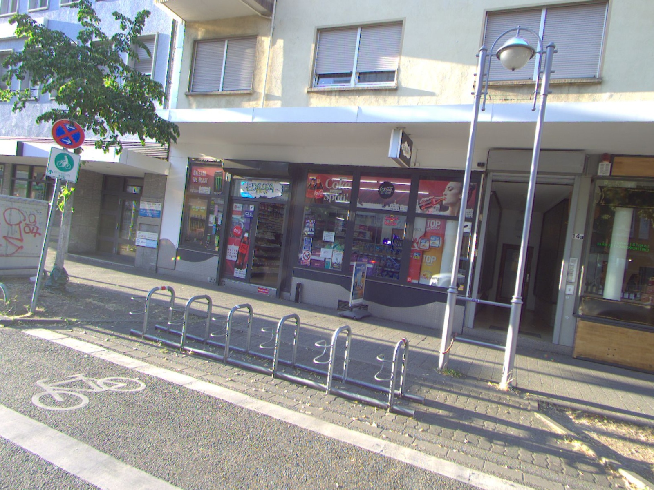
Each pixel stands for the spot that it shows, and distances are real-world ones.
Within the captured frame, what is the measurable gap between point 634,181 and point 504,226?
6162 millimetres

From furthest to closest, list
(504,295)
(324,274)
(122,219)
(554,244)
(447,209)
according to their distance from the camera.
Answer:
(122,219)
(504,295)
(554,244)
(324,274)
(447,209)

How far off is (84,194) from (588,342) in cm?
1494

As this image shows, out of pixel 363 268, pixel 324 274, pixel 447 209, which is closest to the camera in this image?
pixel 447 209

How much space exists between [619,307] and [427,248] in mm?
3607

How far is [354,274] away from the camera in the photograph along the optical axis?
9.21 m

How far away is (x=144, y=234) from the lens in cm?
1214

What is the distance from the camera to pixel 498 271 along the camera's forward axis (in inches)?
509

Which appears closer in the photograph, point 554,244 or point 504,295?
point 554,244

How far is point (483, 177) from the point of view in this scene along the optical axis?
26.3ft

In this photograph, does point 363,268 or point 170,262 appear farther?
point 170,262

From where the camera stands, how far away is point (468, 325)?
8.07 meters

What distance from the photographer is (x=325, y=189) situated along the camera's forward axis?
31.7ft

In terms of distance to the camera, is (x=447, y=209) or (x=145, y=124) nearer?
(x=145, y=124)

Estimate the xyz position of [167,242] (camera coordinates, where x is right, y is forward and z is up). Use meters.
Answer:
(-4.54, 11.81, 0.05)

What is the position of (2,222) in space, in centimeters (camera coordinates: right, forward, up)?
(-656, 860, 43)

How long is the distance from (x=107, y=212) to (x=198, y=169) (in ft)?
16.4

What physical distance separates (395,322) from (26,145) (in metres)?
14.4

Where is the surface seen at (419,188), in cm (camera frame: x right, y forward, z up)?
(199, 861, 117)

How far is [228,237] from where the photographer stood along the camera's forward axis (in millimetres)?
10919

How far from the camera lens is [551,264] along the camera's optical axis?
1021 centimetres

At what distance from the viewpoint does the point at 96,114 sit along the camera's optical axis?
24.7 ft

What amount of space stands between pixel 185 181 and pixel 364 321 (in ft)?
21.6
